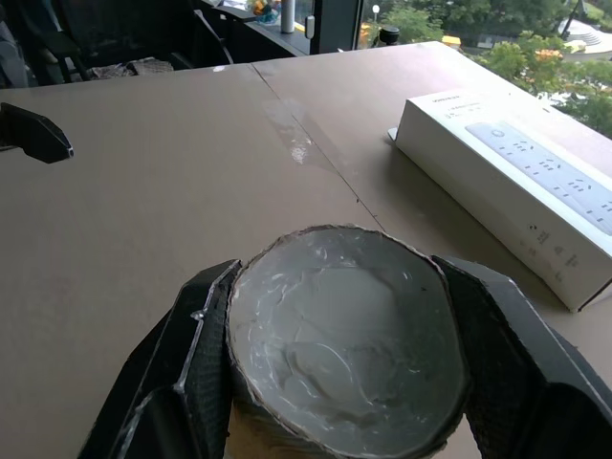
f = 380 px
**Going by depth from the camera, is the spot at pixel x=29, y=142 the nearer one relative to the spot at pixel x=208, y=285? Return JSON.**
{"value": false}

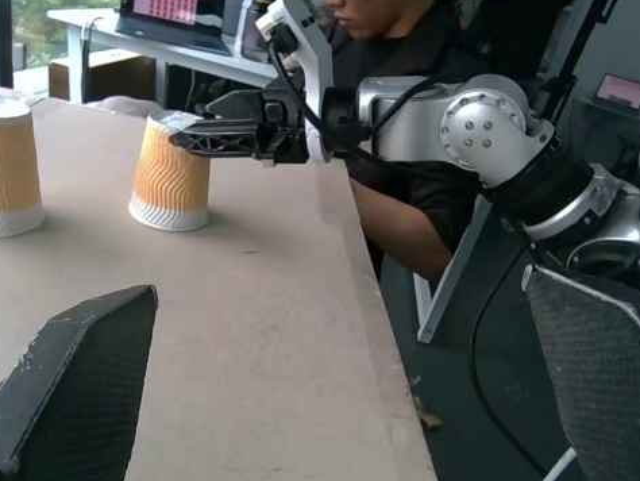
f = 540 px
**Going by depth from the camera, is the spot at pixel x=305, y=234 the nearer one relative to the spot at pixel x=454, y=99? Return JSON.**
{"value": false}

